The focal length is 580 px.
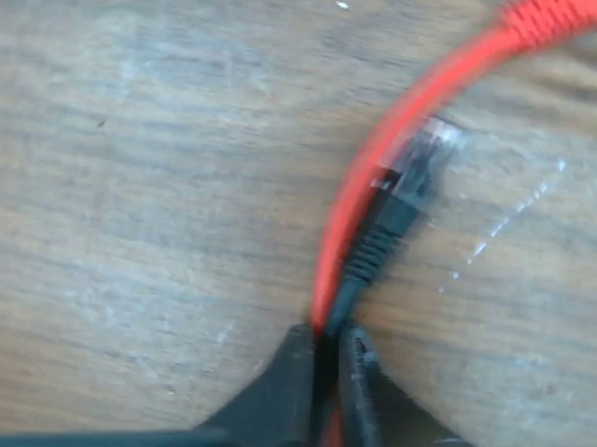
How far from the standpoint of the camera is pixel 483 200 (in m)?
0.144

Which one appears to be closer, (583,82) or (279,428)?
(279,428)

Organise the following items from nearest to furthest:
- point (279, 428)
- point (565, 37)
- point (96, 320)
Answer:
point (279, 428), point (565, 37), point (96, 320)

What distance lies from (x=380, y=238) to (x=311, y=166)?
0.025 meters

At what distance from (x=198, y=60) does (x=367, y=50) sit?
0.042 metres

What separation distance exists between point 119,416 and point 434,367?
8.9 centimetres

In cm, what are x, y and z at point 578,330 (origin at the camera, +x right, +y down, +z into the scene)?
(7.3, 2.8, 14.4)

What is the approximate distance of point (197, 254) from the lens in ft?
0.506

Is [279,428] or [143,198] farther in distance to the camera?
[143,198]

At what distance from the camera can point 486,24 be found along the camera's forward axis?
14.0 centimetres

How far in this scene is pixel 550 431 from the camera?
147 millimetres

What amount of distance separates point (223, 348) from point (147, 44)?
8.1 cm

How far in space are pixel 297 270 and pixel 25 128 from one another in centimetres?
8.0

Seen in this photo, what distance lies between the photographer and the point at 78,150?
0.155 metres

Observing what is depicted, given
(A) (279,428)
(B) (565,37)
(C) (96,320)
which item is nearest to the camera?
(A) (279,428)

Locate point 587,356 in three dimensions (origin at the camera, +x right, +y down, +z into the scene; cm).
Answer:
(7.6, 3.5, 14.4)

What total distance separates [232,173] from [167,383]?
61 millimetres

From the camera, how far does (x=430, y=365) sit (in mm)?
149

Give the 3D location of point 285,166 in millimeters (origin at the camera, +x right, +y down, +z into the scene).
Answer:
(-3, -14, 149)

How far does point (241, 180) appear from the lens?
15.1 cm

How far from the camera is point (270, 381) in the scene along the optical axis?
0.337 ft

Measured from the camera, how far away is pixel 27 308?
0.162 metres

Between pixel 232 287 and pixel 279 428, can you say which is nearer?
pixel 279 428
